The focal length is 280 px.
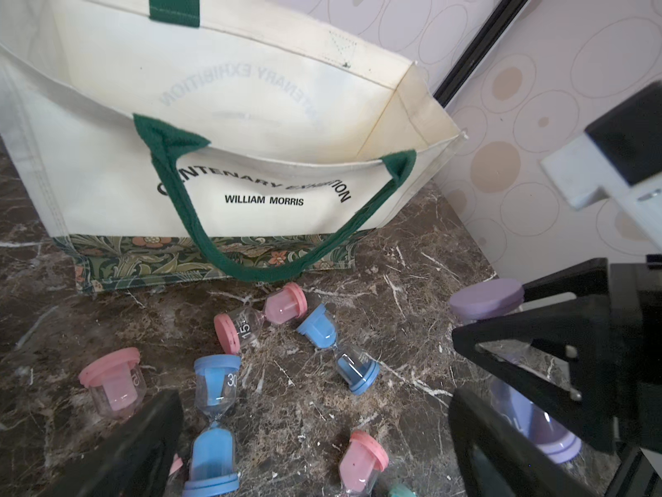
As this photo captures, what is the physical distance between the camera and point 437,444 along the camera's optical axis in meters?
0.35

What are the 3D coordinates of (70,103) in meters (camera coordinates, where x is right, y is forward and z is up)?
(-0.134, 0.135, 0.070)

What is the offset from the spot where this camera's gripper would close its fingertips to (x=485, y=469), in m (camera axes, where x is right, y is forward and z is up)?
(0.050, -0.012, -0.009)

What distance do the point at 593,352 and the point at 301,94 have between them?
32.0 cm

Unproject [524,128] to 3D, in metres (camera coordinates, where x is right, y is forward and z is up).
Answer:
(0.392, 0.590, 0.229)

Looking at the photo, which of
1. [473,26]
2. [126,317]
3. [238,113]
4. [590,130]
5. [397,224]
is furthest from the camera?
[473,26]

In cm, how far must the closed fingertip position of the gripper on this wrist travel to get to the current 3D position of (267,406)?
23.1

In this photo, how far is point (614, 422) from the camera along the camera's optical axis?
13.6 centimetres

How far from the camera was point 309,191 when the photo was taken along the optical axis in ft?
0.94

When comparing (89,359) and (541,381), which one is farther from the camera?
(89,359)

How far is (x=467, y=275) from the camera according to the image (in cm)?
55.7

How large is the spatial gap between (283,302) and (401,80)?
0.27m

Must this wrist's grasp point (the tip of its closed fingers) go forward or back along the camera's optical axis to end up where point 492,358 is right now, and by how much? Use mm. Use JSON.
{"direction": "forward", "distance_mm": 81}

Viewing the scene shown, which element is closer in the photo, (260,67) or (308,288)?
(260,67)

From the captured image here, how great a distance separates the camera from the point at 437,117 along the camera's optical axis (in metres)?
0.28

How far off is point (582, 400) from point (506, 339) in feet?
0.12

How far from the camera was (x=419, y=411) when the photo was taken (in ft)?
1.20

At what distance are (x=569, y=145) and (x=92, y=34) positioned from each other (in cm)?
31.5

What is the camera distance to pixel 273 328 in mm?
335

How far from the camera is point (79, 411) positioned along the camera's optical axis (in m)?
0.22

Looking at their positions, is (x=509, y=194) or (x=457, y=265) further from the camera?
(x=509, y=194)

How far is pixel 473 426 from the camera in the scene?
0.09 m

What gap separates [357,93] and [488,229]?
19.58 inches

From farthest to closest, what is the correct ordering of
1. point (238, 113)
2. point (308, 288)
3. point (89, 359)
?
point (308, 288), point (238, 113), point (89, 359)

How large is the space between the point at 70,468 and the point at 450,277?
1.793 ft

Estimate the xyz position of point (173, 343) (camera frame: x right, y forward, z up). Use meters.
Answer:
(-0.164, 0.280, -0.092)

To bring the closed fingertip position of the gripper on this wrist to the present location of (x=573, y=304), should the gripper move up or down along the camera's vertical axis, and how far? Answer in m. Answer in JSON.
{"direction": "up", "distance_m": 0.025}
